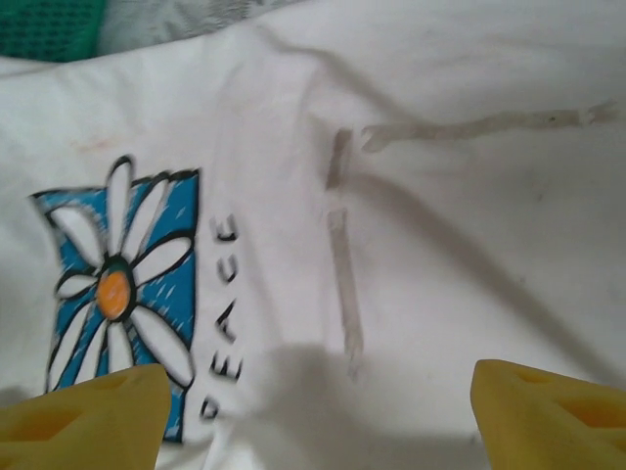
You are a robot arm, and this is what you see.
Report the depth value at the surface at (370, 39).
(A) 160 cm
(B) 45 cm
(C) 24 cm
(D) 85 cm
(C) 24 cm
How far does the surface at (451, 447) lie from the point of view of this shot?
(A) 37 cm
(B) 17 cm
(B) 17 cm
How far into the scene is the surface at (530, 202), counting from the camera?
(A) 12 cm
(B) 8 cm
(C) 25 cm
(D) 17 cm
(D) 17 cm
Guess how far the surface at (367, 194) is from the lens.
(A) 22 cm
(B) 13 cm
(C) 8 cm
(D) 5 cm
(A) 22 cm
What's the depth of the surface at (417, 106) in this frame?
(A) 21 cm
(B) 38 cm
(A) 21 cm
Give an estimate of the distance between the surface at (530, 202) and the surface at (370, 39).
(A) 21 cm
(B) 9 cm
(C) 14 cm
(C) 14 cm
